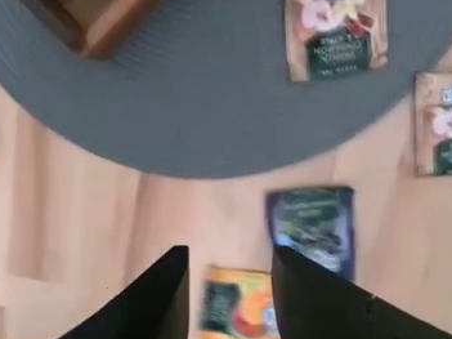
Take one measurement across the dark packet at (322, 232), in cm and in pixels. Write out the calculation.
Actual size ≈ 6.2 cm
Endpoints: (271, 234), (353, 232)
Apparent size = sqrt((353 - 271)^2 + (234 - 232)^2) = 82 px
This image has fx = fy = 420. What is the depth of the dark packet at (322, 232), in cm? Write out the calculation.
Depth = focal length * actual size / apparent size = 420 * 6.2 / 82 = 31.8 cm
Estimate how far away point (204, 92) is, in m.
0.289
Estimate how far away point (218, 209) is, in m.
0.313
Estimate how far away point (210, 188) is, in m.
0.309
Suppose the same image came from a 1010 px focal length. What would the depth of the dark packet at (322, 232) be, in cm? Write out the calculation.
Depth = focal length * actual size / apparent size = 1010 * 6.2 / 82 = 76.4 cm
